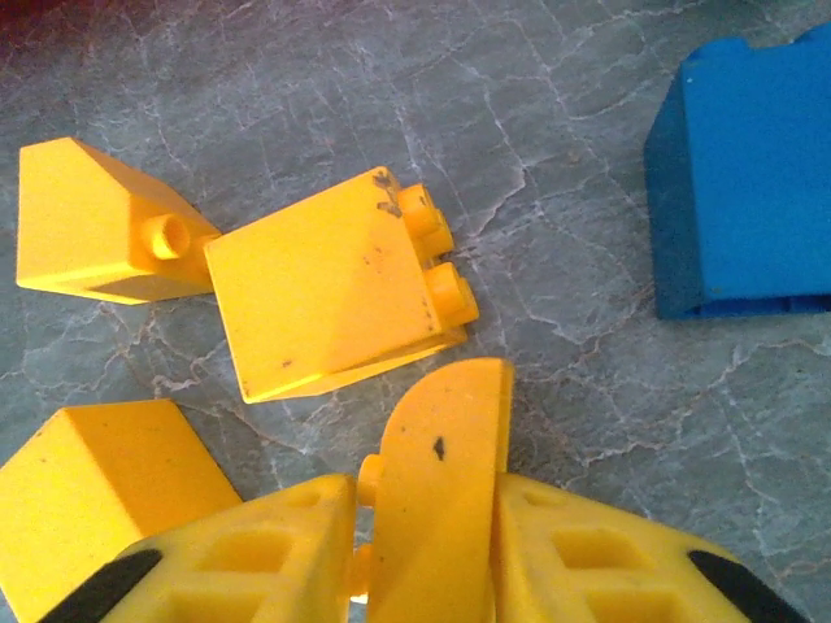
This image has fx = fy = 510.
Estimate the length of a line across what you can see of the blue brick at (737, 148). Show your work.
Real size ≈ 5.0 cm
Endpoints: (737, 38), (737, 314)
Size in the image = 314 − 38 = 276 px
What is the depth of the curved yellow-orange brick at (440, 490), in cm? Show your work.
Real size ≈ 2.3 cm
Endpoints: (358, 484), (495, 495)
Size in the image = √((495 − 358)² + (495 − 484)²) = 137 px
Depth = focal length × real size ÷ size in the image = 510 × 2.3 ÷ 137 = 8.6 cm
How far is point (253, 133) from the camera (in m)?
0.134
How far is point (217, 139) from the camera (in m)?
0.136
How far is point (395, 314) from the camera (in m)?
0.086
